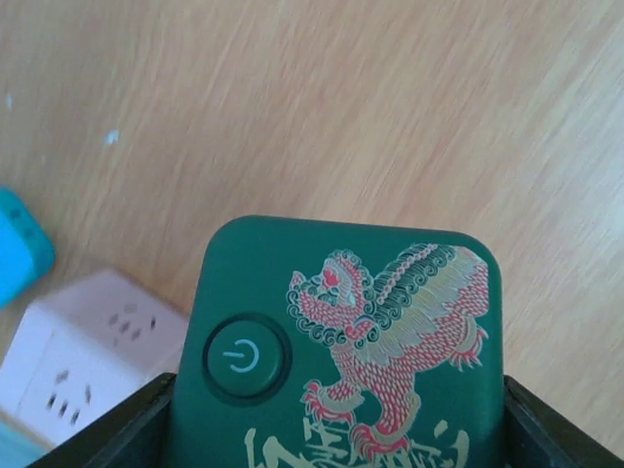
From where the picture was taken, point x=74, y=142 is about 9.7 inches away.
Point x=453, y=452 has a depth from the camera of 2.8 inches.
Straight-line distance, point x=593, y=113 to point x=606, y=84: 0.5 inches.
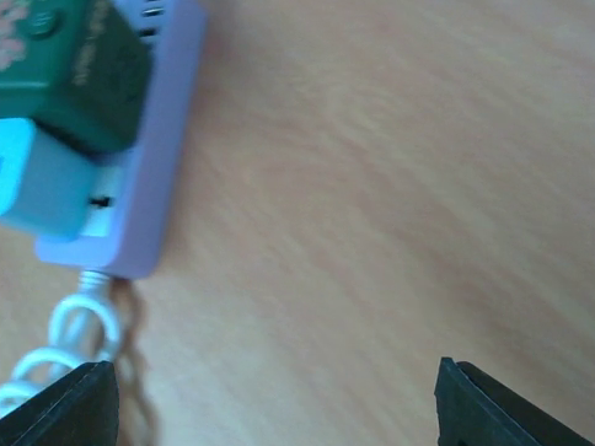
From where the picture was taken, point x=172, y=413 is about 8.4 inches away.
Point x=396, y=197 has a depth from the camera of 8.4 inches.
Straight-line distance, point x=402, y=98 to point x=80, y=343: 7.4 inches.
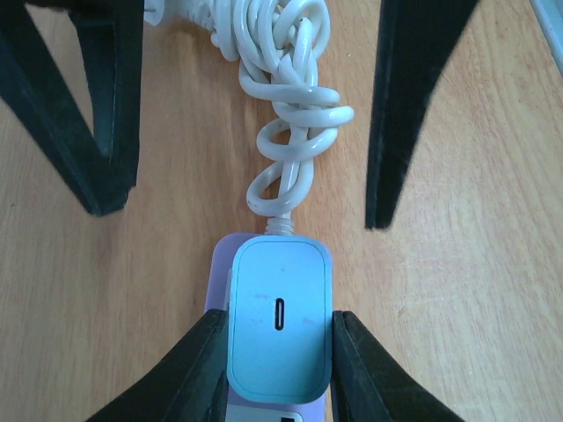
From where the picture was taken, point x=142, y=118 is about 7.9 inches away.
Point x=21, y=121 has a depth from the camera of 3.2 inches.
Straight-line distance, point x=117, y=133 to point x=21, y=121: 1.0 inches.
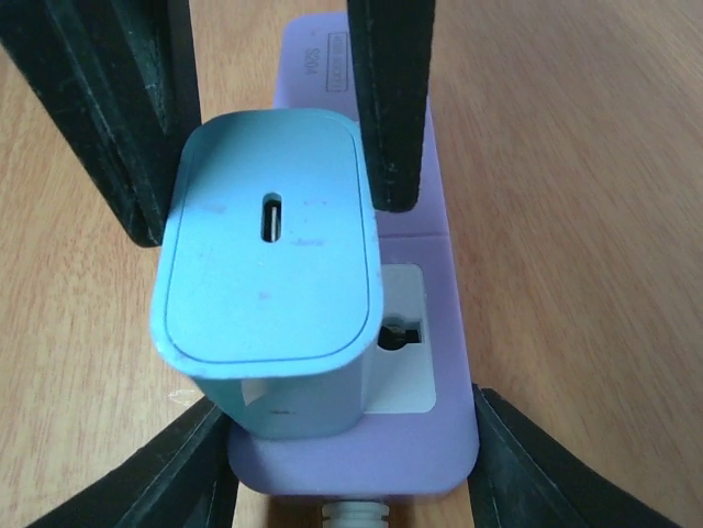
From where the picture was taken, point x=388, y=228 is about 4.2 inches away.
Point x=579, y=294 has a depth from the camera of 5.0 inches.
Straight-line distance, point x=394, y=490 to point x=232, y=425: 1.3 inches.
